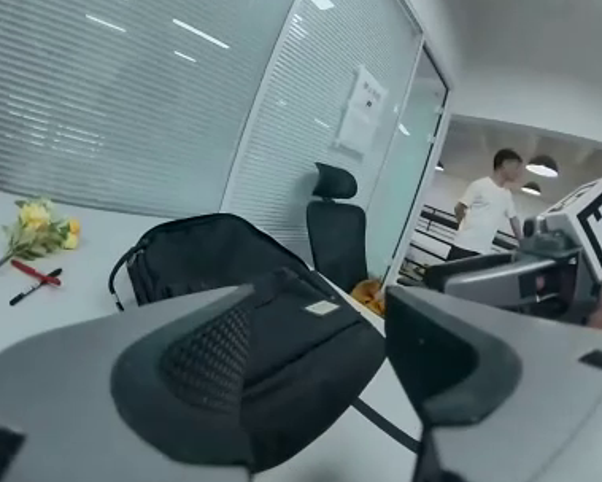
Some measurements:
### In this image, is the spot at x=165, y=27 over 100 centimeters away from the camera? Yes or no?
no

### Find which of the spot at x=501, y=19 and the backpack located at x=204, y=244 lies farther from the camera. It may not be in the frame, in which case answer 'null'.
the spot at x=501, y=19

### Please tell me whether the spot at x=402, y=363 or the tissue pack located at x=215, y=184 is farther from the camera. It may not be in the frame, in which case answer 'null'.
null

